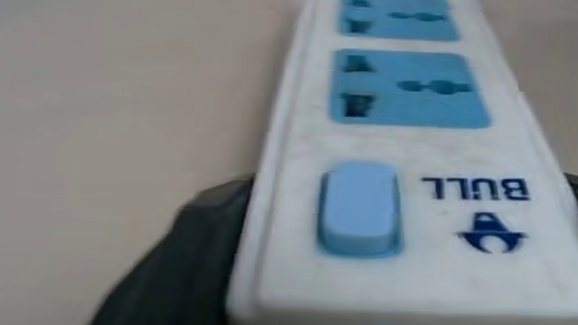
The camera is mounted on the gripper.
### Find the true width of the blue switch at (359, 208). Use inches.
0.5 inches

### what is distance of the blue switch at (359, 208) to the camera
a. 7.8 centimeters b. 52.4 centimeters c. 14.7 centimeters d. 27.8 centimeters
a.

